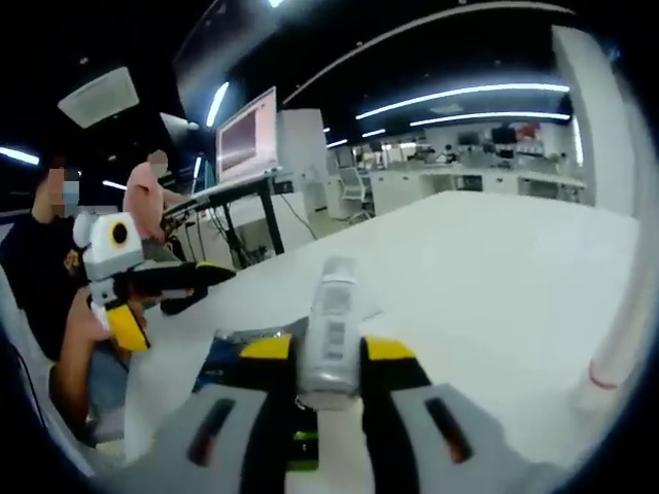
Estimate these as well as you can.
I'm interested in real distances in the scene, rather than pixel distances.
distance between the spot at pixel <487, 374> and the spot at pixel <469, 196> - 80.5 cm.
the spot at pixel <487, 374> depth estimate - 11.2 cm.
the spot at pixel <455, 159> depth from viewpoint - 440.0 cm.
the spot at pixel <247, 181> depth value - 44.6 cm.
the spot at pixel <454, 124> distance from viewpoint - 406.2 cm.
